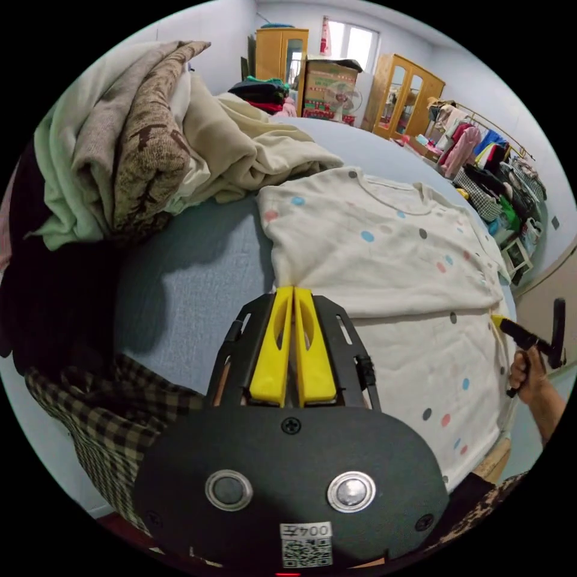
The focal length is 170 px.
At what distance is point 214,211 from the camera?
0.812 ft

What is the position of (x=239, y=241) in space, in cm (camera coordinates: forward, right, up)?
(22.5, -7.0, 7.4)

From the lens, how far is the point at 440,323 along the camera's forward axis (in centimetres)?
18.8

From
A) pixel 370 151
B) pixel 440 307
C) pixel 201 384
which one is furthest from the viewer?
pixel 370 151

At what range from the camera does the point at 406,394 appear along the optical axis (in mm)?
153

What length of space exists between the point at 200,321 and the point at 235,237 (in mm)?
126

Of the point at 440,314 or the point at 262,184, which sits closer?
the point at 440,314

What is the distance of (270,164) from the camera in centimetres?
21.7

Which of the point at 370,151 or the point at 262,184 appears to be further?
the point at 370,151

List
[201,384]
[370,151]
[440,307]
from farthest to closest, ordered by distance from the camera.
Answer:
[370,151], [440,307], [201,384]

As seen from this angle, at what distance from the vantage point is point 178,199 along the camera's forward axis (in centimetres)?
18.6

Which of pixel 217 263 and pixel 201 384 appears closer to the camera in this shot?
pixel 201 384

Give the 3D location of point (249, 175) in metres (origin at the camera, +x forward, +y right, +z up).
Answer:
(0.208, -0.059, 0.172)

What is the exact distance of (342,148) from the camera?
15.03 inches

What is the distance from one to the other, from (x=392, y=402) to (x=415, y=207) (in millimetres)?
382

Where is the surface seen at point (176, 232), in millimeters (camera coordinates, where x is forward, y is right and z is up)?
(229, -184, 100)

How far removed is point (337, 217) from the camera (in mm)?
230

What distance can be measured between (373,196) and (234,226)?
0.877 ft

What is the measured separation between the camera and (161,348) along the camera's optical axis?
16.3 cm

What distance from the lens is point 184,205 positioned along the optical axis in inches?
8.58

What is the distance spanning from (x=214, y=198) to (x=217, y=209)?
0.111 ft

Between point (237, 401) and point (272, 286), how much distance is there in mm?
152

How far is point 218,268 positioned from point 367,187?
32.1 cm
